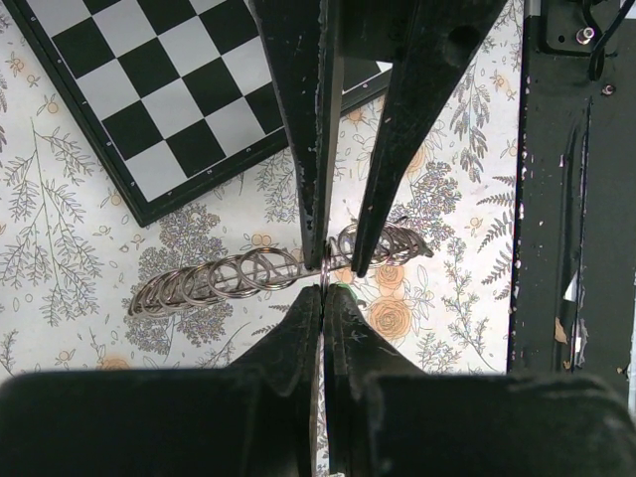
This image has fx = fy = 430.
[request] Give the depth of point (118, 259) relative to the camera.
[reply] 36.1 cm
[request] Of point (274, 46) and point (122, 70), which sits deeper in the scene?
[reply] Point (122, 70)
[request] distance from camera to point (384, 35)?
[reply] 10.6 cm
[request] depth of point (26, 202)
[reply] 35.5 cm
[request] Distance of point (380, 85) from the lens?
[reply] 35.3 cm
